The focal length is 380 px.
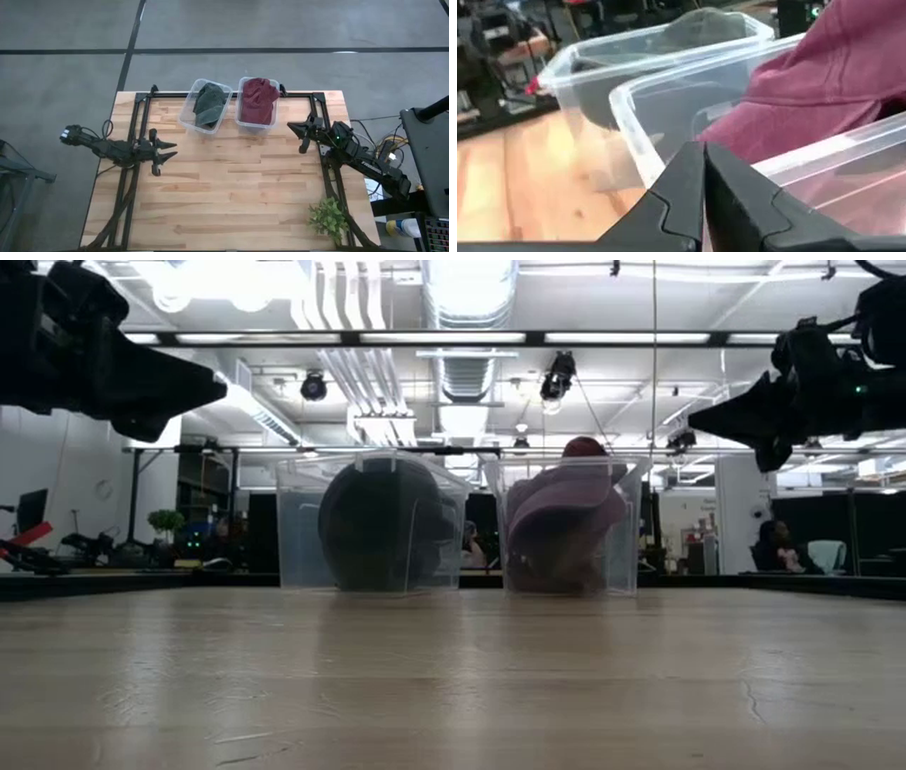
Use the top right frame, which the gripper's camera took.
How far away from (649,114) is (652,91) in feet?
0.068

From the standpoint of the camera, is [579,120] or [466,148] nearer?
[579,120]

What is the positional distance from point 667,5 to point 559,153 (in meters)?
3.992

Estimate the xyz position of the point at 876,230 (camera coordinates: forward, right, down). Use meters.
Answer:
(0.231, 0.114, 0.061)

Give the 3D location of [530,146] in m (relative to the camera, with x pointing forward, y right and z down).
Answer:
(0.604, -0.238, 0.032)

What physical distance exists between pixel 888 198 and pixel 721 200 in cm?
18.0

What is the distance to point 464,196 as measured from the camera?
500mm

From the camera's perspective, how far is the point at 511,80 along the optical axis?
2.237ft

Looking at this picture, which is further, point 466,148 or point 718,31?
point 466,148

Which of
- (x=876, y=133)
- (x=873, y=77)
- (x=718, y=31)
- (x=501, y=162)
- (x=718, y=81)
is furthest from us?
(x=501, y=162)

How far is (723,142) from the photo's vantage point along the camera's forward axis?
9.86 inches

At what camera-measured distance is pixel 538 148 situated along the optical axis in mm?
594

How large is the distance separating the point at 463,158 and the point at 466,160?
0.017 meters

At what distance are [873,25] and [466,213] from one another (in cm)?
47.0

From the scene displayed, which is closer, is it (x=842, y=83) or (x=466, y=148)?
(x=842, y=83)

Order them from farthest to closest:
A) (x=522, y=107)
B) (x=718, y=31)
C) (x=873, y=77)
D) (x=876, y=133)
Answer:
(x=522, y=107), (x=718, y=31), (x=873, y=77), (x=876, y=133)

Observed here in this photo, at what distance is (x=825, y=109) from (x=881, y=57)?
42 millimetres

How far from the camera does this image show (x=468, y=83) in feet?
2.166

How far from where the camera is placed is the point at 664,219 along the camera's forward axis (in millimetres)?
65

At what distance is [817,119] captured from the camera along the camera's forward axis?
22.4 cm

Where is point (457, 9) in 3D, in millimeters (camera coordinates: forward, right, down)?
(529, -321, -166)

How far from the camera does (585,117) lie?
390mm

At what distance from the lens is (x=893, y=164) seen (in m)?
0.216
